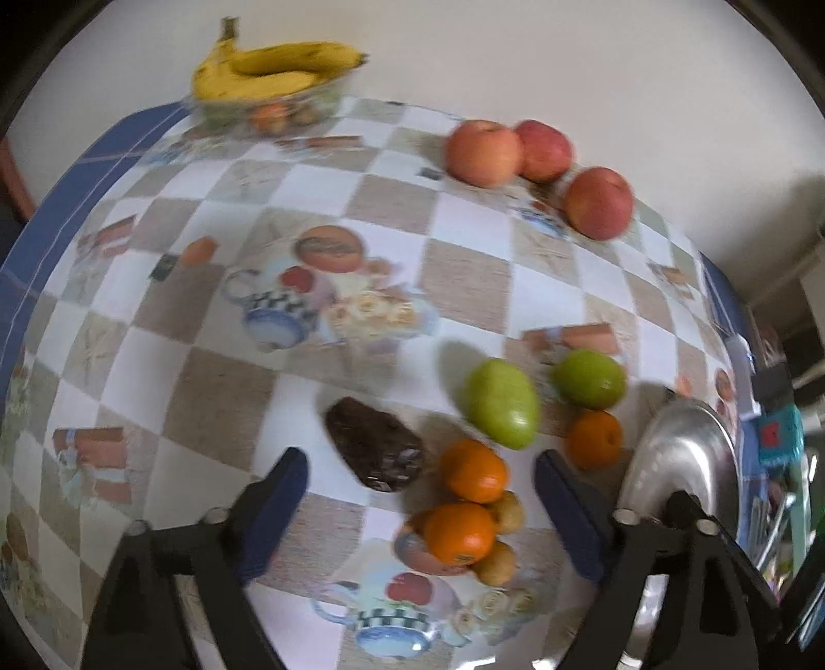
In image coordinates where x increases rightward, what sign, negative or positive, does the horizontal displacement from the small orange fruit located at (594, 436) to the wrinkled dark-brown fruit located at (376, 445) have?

Negative.

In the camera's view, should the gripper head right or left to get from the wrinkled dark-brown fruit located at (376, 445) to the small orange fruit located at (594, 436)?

Right.

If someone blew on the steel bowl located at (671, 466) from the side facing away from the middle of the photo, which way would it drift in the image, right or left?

Left.

